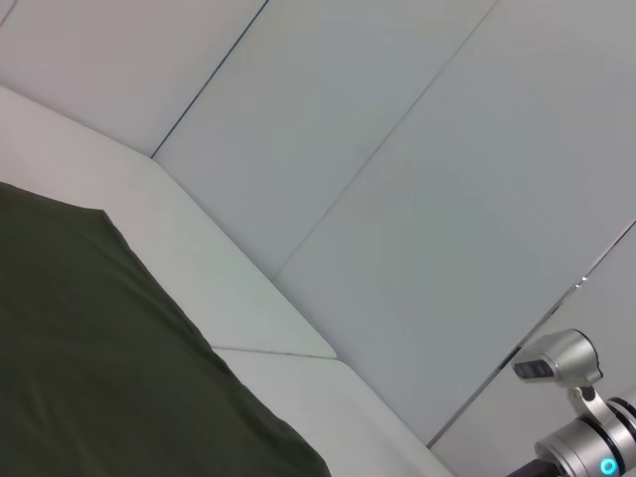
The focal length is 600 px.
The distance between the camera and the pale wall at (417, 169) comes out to 0.99 metres.
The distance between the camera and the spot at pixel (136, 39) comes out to 1.06 metres.
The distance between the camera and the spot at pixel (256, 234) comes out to 1.11 metres.
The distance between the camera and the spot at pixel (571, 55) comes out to 0.92 metres.
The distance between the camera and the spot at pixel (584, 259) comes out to 0.86 metres.
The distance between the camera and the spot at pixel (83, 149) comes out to 0.96 metres.
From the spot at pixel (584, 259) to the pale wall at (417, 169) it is 0.29 metres.
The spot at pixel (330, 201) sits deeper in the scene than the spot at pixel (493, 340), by 0.16 metres.
